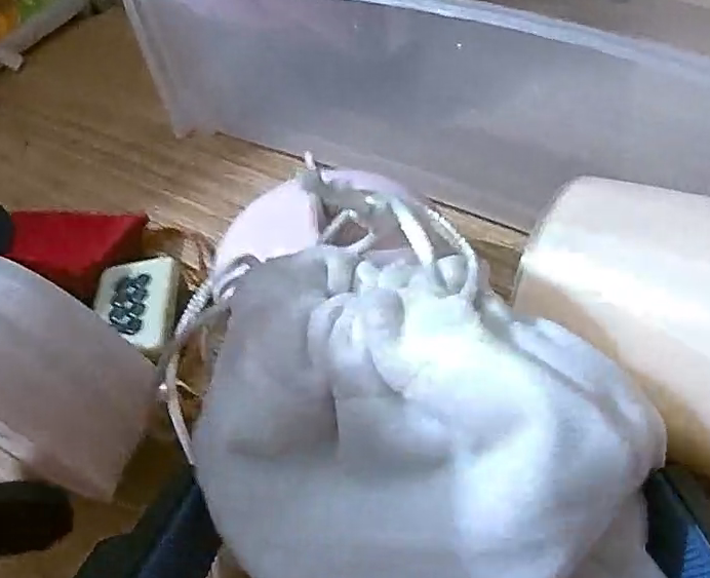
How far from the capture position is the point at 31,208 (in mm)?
244

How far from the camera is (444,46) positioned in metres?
0.15

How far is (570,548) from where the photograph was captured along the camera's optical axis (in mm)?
76

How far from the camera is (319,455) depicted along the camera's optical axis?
3.58 inches

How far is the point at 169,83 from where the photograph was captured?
9.20 inches

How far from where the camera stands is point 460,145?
0.18 metres

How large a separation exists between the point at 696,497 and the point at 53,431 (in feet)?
0.40

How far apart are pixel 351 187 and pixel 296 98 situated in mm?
70

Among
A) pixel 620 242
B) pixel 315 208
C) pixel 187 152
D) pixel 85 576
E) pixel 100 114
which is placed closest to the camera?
pixel 85 576

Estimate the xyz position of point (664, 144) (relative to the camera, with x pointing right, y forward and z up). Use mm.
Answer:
(71, 133, 35)

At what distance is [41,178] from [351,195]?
0.599 feet

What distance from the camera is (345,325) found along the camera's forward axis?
0.312 feet

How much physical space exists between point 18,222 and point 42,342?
11.6cm

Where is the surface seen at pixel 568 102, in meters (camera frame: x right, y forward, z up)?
(0.050, 0.141, 0.045)

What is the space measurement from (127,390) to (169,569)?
52mm

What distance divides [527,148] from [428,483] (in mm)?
108

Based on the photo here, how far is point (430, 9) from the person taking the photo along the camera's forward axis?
5.59 inches

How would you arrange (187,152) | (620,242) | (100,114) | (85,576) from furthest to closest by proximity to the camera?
(100,114)
(187,152)
(620,242)
(85,576)

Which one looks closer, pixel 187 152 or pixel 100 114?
pixel 187 152

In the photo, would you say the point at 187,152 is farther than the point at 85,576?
Yes

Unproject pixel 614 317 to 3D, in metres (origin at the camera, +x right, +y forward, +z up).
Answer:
(0.047, 0.110, -0.005)

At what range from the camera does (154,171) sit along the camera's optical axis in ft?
0.79

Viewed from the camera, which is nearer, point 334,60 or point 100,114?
point 334,60
